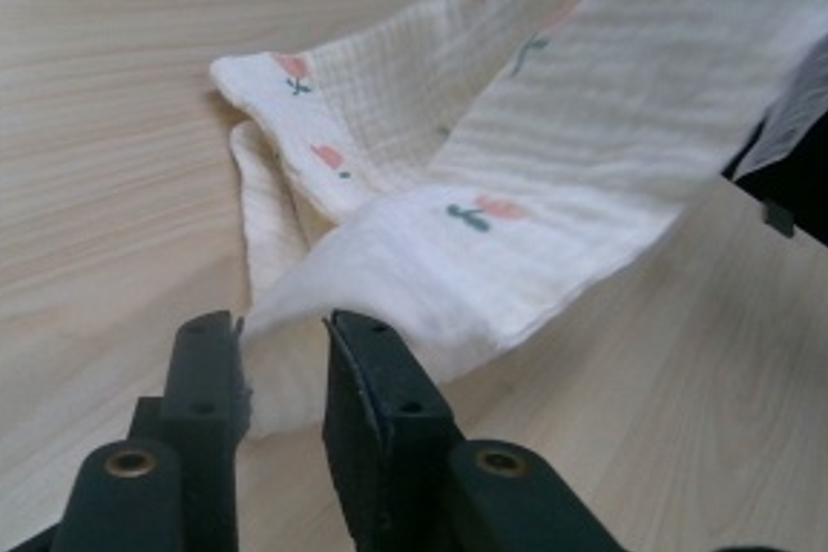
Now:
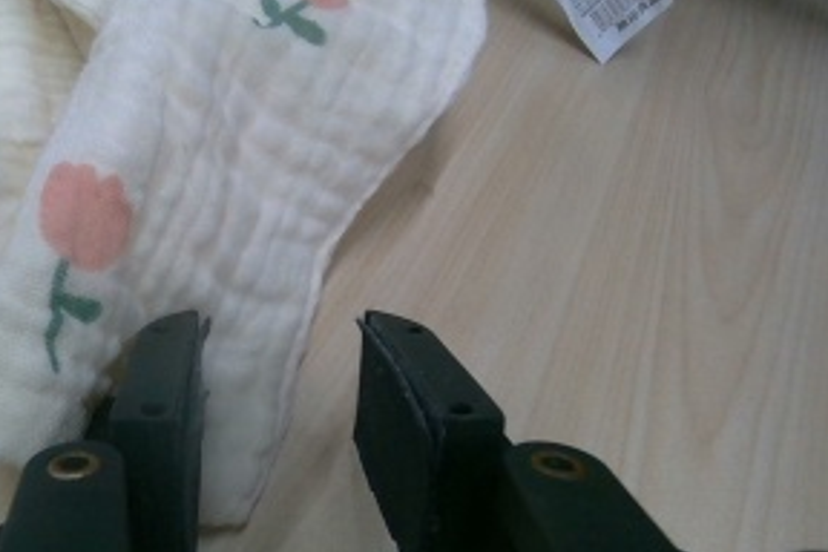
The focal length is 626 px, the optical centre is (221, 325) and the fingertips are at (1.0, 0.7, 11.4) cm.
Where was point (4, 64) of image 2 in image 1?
[263, 223]
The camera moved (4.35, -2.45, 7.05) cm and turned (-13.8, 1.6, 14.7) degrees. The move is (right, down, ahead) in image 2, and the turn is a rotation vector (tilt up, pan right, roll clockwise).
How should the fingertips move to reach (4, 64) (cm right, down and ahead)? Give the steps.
Match in image 1: (263, 223)
Lens distortion: small
Corrected for the turn = (263, 223) rotated by (13.8, -1.6, -14.7) degrees = (199, 55)
Parallax in x = 199 - 4 = 195 px
Pixels from centre = 199 - 221 = -22 px
Depth = (focal length · move right - pixels from centre · move ahead) / parallax = (626 · 4.35 - (-22) · 7.05) / 195 = (2723.1 - (-155.1)) / 195 = 2878.2 / 195 = 14.8 cm
Right of the camera = (x - centre x) · depth / focal length = (4 - 221) · 14.8 / 626 = -5.1 cm
Down from the camera = (y - centre y) · depth / focal length = (64 - 325) · 14.8 / 626 = -6.2 cm
From the fingertips = (right, down, depth) - fingertips = (-5.1, -6.2, 14.8) - (1.0, 0.7, 11.4) = (-6.1, -6.9, 3.4) cm
Between the fingers? no
